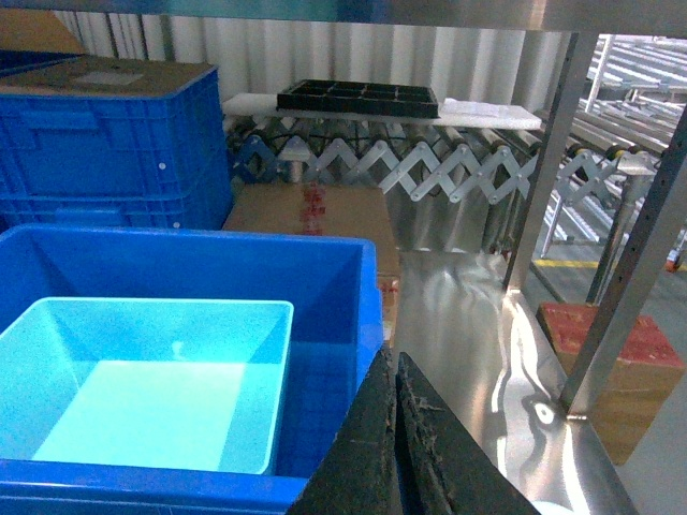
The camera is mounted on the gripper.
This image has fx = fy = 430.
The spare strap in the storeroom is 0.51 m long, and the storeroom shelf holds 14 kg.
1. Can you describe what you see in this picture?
A blue bin with a pale aqua inner container sits beside a shiny metal surface, with more blue crates, cardboard, metal posts and a folding lattice frame behind it.
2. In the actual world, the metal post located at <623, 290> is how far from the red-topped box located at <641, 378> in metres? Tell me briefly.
Around 0.517 m.
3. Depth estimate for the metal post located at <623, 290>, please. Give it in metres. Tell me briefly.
Roughly 0.628 m.
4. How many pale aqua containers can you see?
One
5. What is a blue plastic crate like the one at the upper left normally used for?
Storing and carrying items
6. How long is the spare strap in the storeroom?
0.51 m
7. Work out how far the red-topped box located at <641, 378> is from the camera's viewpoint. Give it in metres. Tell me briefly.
Maybe 0.997 m.
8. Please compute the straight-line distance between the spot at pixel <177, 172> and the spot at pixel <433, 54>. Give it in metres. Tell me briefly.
1.206 m
